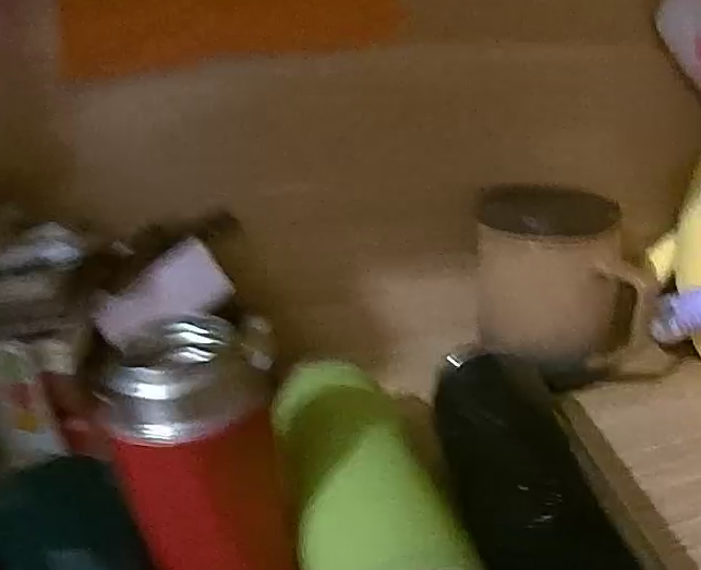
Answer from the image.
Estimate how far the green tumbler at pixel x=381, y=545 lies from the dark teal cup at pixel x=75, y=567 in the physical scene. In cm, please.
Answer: 11.8
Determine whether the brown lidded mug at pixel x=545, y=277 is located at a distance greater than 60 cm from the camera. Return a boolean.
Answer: False
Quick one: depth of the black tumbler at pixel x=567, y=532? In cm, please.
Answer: 21.5
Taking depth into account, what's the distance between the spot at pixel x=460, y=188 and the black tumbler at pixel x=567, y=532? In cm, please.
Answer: 27.2
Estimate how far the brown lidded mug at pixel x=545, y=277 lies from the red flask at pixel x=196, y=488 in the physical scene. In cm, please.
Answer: 23.7
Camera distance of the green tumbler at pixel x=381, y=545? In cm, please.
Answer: 21.2
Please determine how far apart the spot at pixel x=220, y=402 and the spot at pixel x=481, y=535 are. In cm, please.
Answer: 11.1
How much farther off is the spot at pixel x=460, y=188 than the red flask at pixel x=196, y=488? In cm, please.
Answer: 22.4
